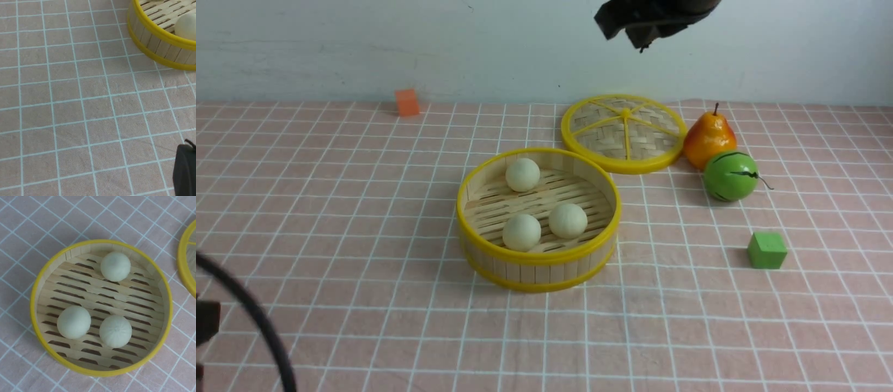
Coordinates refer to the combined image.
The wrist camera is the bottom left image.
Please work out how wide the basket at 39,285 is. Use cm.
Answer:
21.7cm
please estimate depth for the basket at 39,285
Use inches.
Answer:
15.1in
